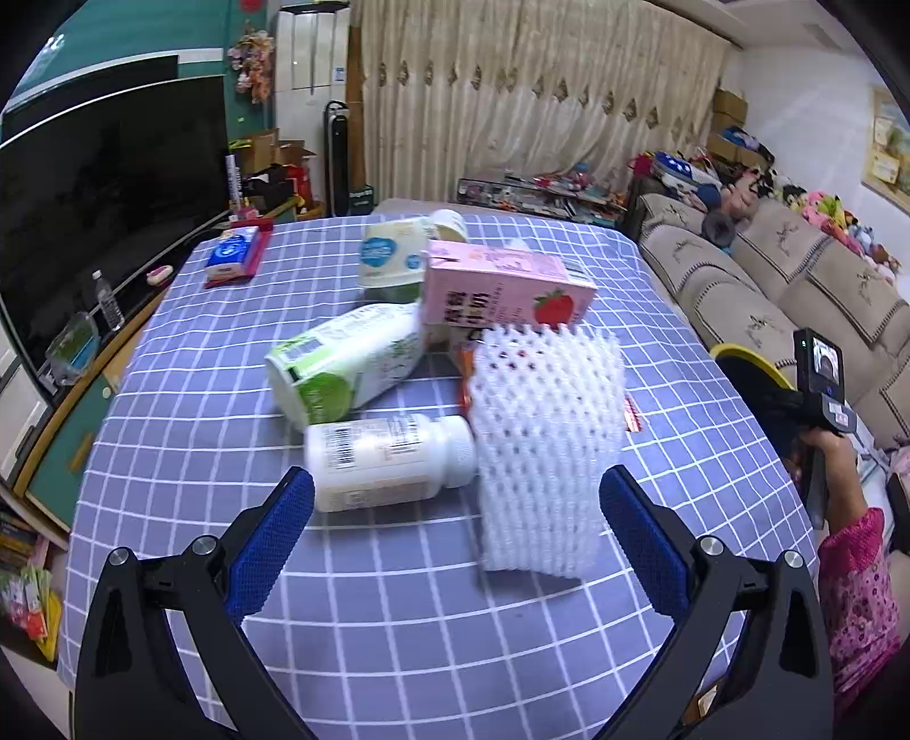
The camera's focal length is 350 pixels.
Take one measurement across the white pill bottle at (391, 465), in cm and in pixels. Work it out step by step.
True size ≈ 4.4 cm
Opposite edges: (384, 418), (398, 504)
Size in pixels = √((398 - 384)² + (504 - 418)²) = 87 px
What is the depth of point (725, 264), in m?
1.285
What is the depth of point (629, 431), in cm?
23.2
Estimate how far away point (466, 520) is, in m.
0.181
